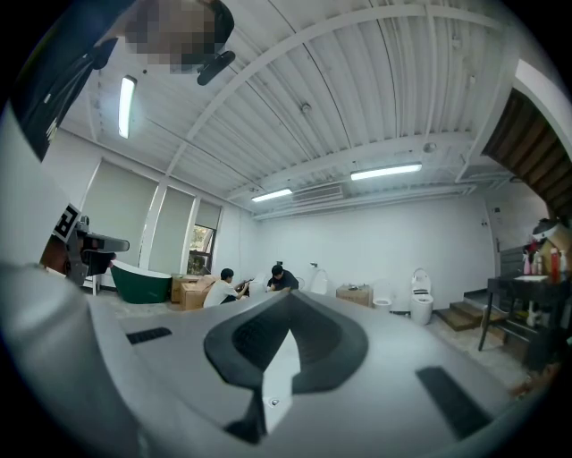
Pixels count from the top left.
depth of pixel (319, 209)
Measure in metres. Roughly is fine. -> 3.6
how far is pixel (319, 209) from pixel (251, 173) in real life
Measure in metres. Roughly is fine. -> 2.0
Depth reading at pixel (412, 199) in metres? Roughly is fine. -> 2.4
Please report the distance between the lens and pixel (275, 174). Measure in metres. Roughly is fine. -> 2.7
Is pixel (295, 193) or is pixel (251, 173) the farther one from the camera? -> pixel (295, 193)
Find the distance between pixel (196, 238) and the camera. Measure in metres. Roughly is fine. -> 3.2
